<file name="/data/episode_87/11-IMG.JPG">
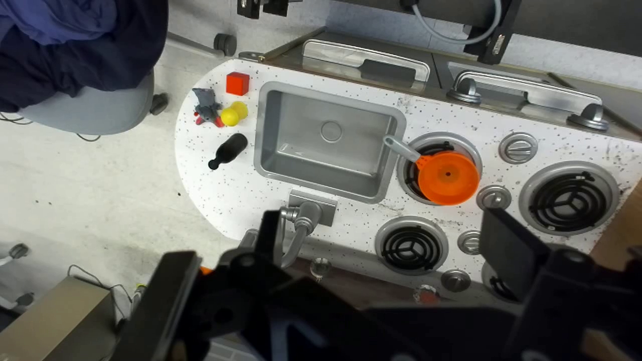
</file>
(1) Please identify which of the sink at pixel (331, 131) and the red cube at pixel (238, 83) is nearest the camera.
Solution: the red cube
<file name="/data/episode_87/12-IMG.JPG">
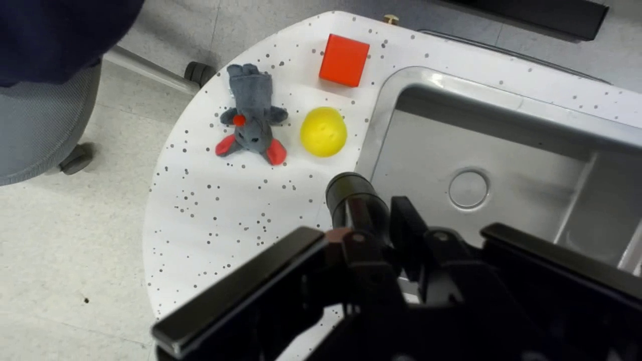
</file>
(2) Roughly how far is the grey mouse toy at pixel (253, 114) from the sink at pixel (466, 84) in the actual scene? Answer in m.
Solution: 0.162m
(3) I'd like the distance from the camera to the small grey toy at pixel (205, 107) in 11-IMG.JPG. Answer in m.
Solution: 0.631m
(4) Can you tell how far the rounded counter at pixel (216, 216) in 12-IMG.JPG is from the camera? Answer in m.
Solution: 0.306m
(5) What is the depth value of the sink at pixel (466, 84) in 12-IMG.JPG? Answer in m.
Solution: 0.279m
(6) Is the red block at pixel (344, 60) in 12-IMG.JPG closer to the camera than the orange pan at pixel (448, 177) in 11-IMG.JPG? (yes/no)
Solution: yes
